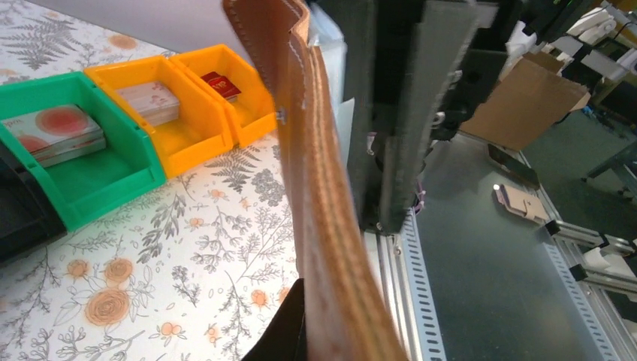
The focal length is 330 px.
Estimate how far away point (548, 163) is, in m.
2.96
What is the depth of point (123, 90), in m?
0.48
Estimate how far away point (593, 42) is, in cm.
67.5
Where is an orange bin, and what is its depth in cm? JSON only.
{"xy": [179, 153], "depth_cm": 44.1}
